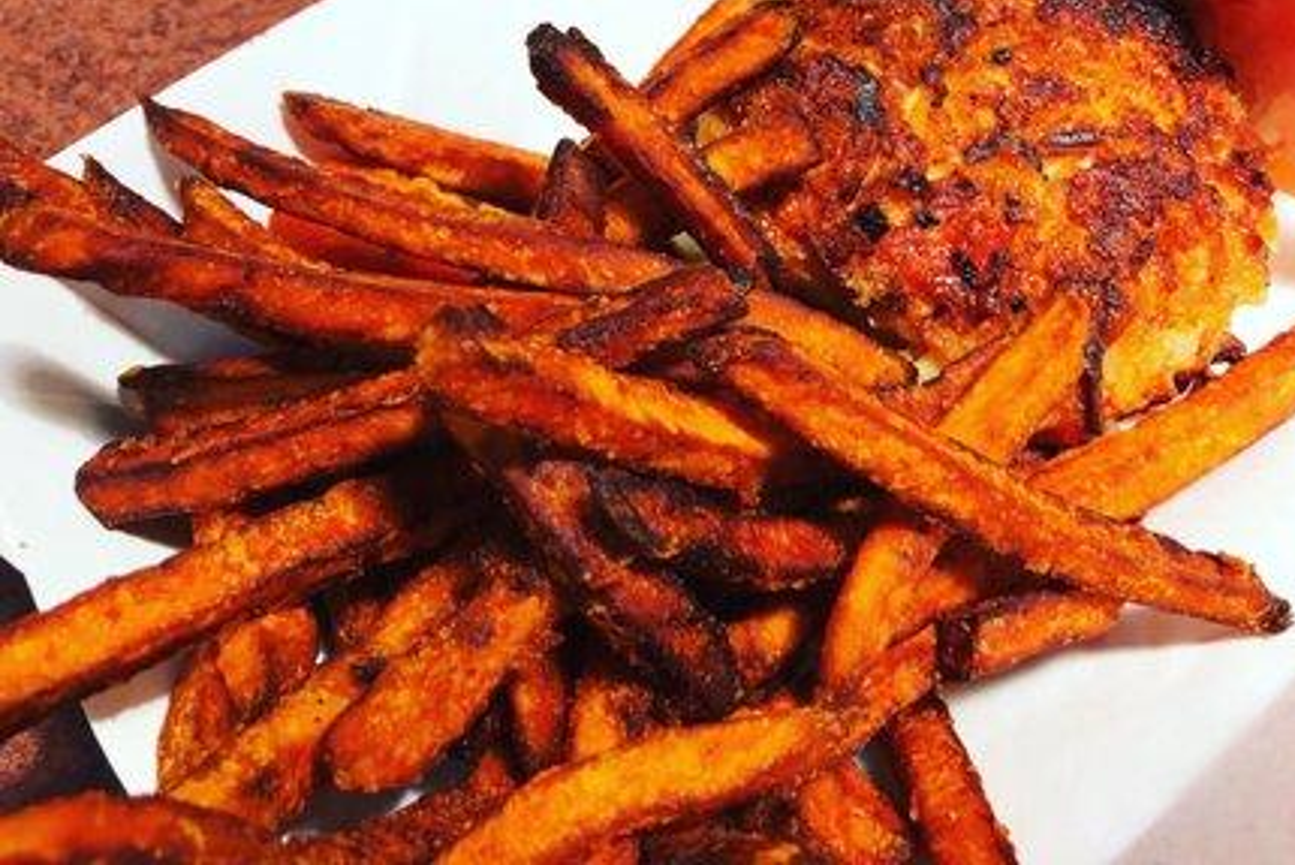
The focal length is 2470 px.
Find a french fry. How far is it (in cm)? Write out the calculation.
Pixel: (989, 492)
Endpoints: (694, 348), (1272, 631)
Apparent size = sqrt((1272 - 694)^2 + (631 - 348)^2) = 644 px
Actual size: about 8.5 cm
Distance = focal length * actual size / apparent size = 2470 * 8.5 / 644 = 32.6 cm
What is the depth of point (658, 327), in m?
0.319
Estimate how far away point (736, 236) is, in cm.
35.9
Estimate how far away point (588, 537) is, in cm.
31.3
